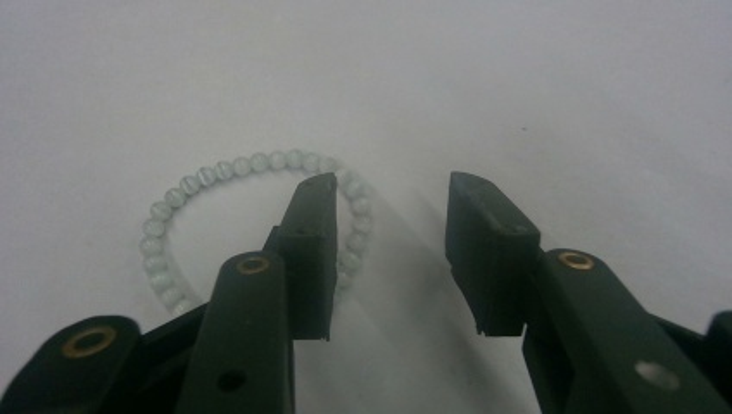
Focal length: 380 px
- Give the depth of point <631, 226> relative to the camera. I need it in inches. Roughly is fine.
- 5 inches
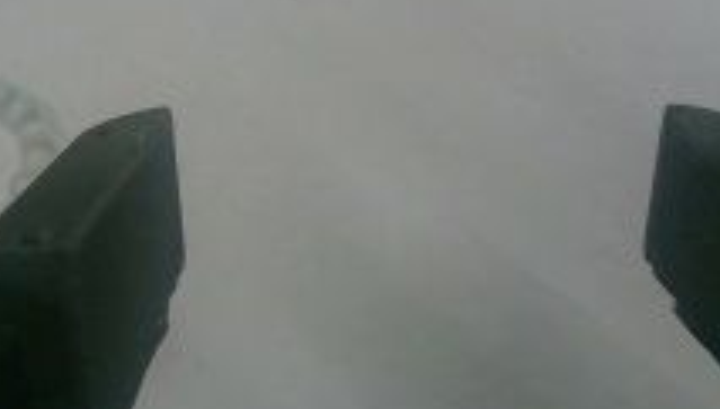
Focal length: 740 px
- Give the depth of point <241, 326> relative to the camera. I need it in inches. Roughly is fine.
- 5 inches
